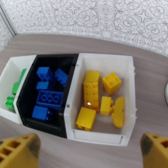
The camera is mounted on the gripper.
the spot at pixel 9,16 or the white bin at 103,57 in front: The white bin at 103,57.
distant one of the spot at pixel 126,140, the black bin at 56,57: The black bin at 56,57.
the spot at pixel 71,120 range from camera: 7.9 inches.
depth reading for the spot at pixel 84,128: 9.1 inches.
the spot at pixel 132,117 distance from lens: 6.7 inches.
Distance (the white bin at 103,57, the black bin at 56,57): 4.4 inches.
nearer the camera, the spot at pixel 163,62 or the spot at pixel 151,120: The spot at pixel 151,120.
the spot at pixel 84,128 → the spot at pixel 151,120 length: 6.2 inches.
